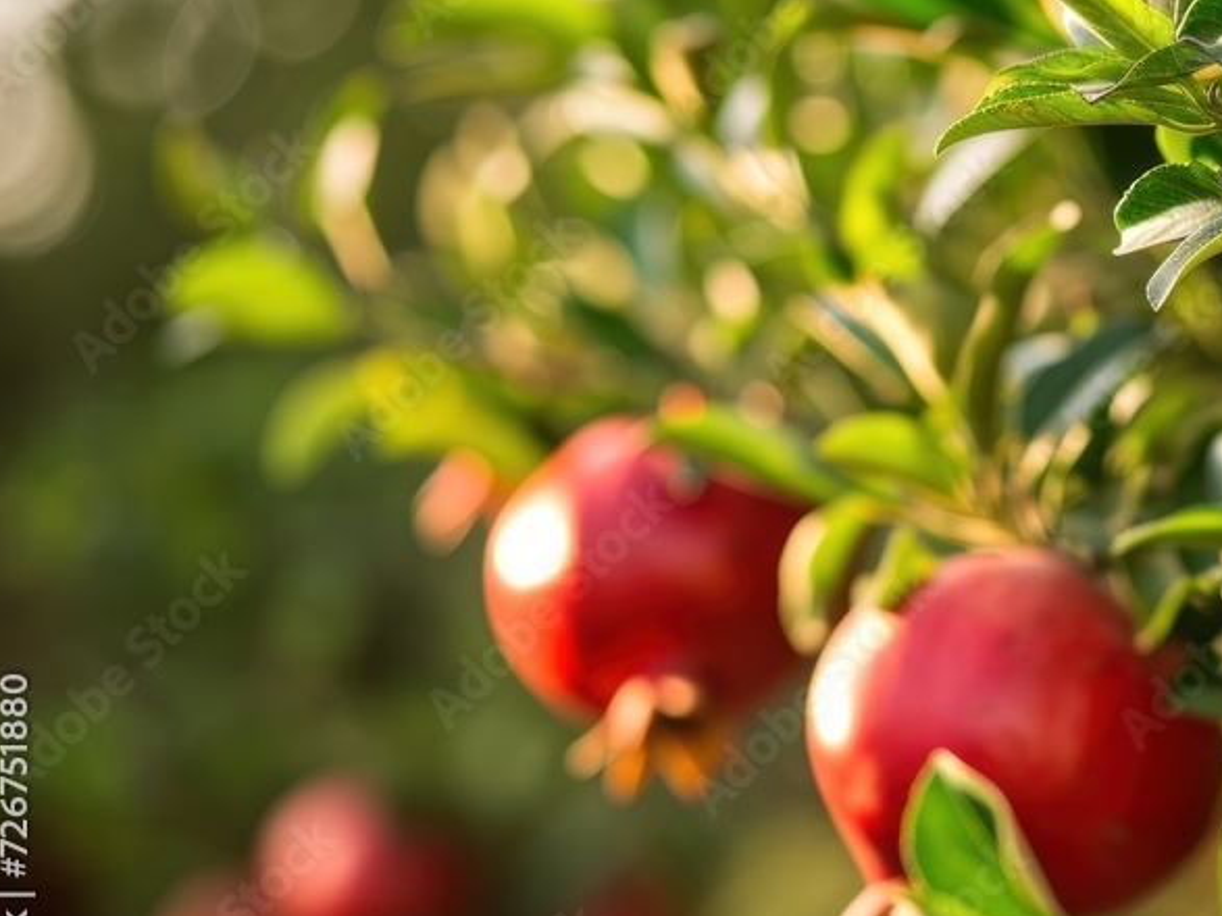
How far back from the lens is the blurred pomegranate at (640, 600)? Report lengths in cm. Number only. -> 82.0
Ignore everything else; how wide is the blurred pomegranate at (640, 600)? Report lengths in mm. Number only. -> 85
